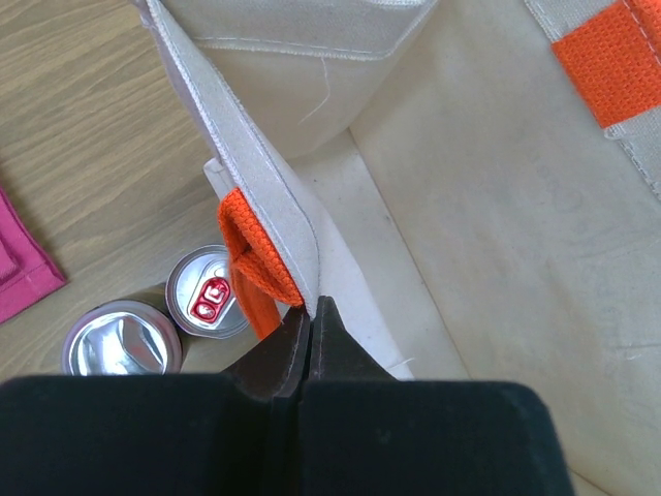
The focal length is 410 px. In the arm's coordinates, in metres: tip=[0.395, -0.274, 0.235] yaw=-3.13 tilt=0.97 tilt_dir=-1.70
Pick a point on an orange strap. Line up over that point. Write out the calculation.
Orange strap: pixel (609, 56)
Going straight down, the gripper lands at: (278, 294)
Gap right in the image ≈ 0.107 m
Gap up in the image ≈ 0.093 m
Image right, in the arm's axes = (cos(yaw), sin(yaw)) = (cos(-3.13), sin(-3.13)) = (-1.000, -0.012)
Image up, in the arm's axes = (-sin(yaw), cos(yaw)) = (0.012, -1.000)
Move = gap right * image right + gap up * image up = 0.107 * (-1.000, -0.012) + 0.093 * (0.012, -1.000) = (-0.106, -0.094) m
New position = tip + move = (0.395, -0.274) + (-0.106, -0.094) = (0.289, -0.368) m
Distance to move = sqrt((-0.106)^2 + (-0.094)^2) = 0.142 m
Lined up before moving (within 0.02 m)? 0.142 >= 0.02, so no
